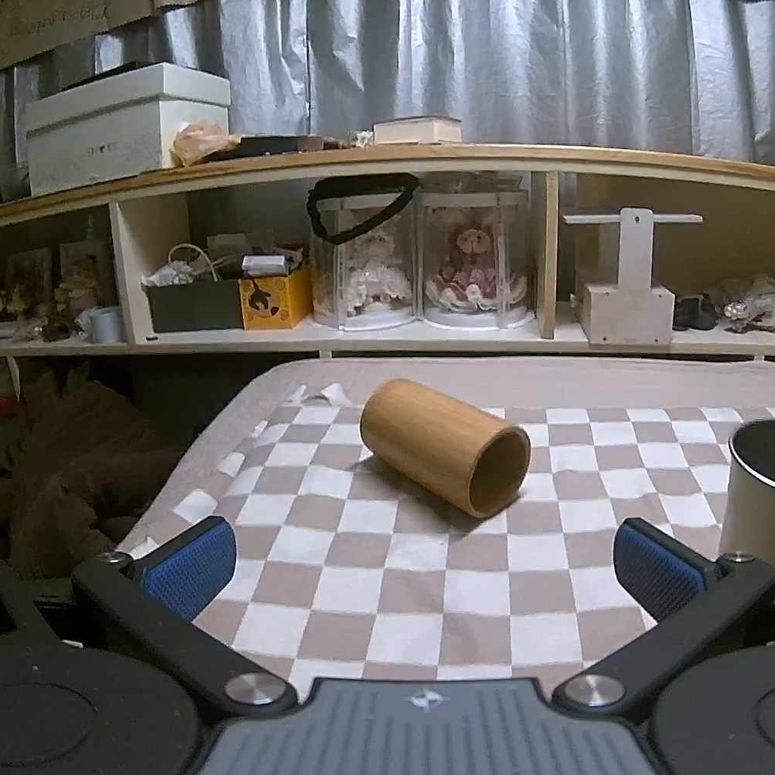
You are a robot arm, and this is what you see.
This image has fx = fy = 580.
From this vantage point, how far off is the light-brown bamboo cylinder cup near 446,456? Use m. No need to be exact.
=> 0.40 m.
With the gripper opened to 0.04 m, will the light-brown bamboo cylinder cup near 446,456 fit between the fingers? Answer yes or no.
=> No.
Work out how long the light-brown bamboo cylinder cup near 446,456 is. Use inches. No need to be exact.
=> 5 in.
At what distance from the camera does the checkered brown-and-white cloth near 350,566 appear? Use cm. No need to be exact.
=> 37 cm.
